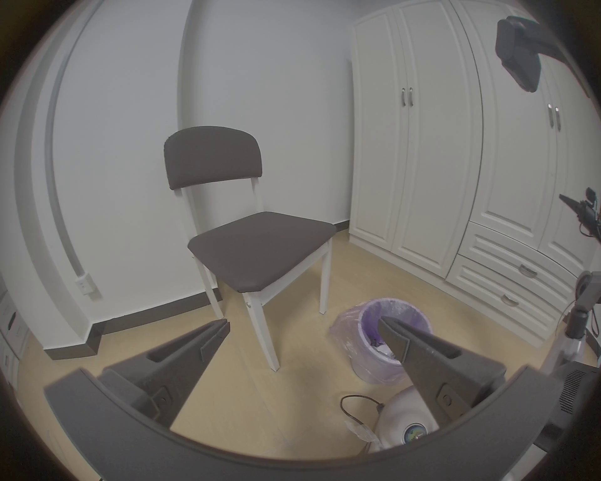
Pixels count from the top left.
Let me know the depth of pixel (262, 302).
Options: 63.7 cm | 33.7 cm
33.7 cm
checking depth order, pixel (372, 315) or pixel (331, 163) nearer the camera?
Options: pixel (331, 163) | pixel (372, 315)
pixel (372, 315)
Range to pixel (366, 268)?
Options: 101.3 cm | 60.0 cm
101.3 cm
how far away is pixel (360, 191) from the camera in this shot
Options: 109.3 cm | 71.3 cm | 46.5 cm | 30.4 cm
109.3 cm
